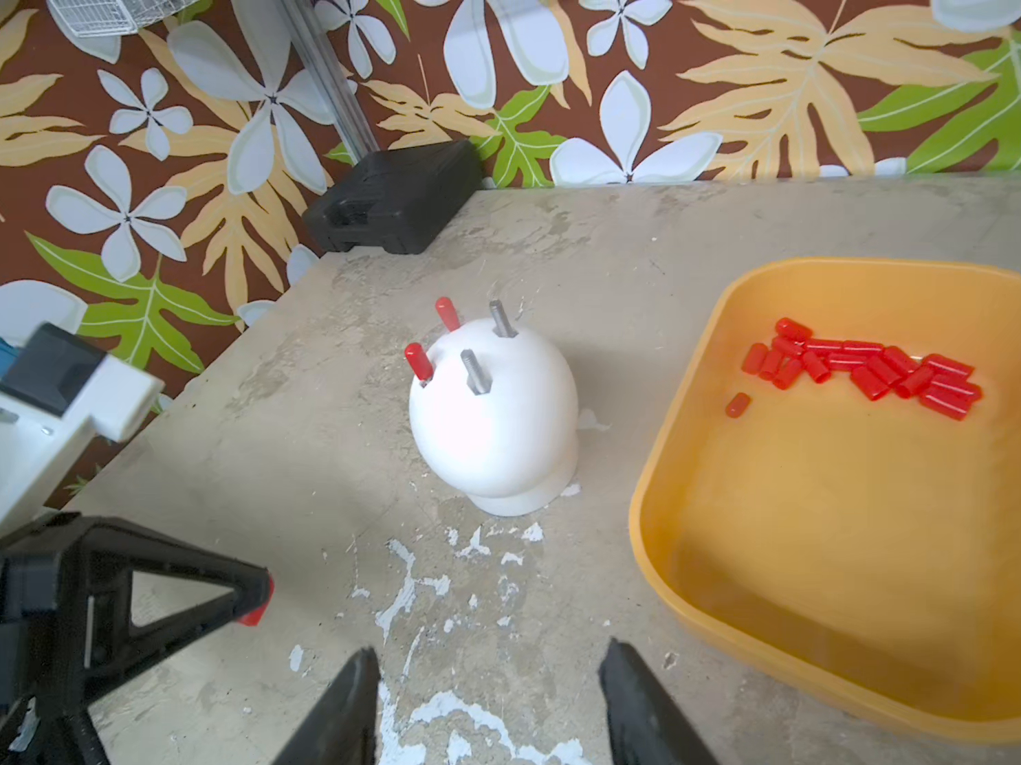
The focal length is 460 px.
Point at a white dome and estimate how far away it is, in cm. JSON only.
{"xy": [493, 420], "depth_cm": 27.3}
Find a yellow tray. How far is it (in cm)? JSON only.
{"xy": [654, 501], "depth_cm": 25.7}
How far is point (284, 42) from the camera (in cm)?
69.6
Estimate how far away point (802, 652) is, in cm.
23.6
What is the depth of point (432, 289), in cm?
57.6
